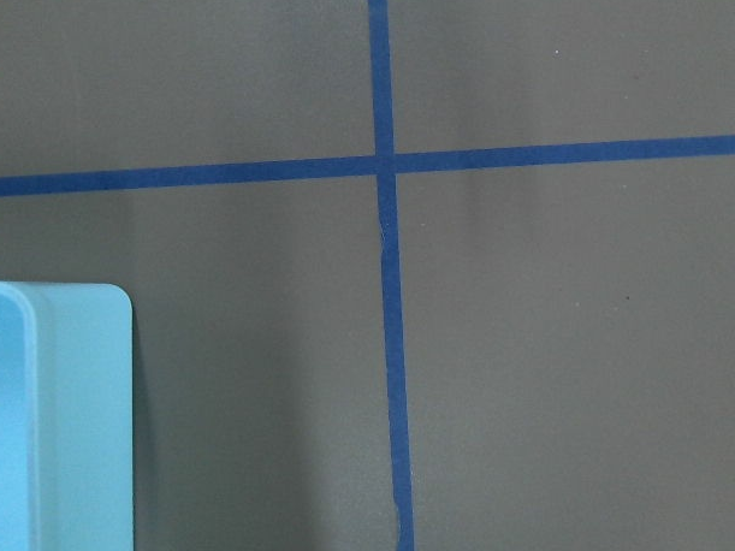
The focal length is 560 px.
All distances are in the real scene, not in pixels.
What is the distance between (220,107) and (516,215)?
170 mm

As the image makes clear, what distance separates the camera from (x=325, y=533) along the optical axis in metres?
0.310

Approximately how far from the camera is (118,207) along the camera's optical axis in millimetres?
301

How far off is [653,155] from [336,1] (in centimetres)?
19.0

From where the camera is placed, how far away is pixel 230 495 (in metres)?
0.309

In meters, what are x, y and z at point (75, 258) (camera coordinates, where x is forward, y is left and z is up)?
(0.302, 0.159, 0.010)

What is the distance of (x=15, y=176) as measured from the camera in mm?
299

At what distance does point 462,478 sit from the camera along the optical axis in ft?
1.014

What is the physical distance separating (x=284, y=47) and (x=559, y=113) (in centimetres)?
15.2

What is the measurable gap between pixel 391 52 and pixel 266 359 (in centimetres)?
17.9

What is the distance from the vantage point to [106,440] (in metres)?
0.264

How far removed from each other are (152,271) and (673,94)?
29.8 cm

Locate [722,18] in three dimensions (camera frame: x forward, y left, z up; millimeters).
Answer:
(296, -192, 139)

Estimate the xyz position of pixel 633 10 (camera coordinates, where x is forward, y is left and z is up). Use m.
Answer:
(0.295, -0.143, 0.143)

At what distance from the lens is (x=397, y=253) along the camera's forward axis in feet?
0.992

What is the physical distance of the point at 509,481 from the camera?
0.309 m

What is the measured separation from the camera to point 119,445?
28.2cm

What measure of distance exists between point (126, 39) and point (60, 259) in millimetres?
124
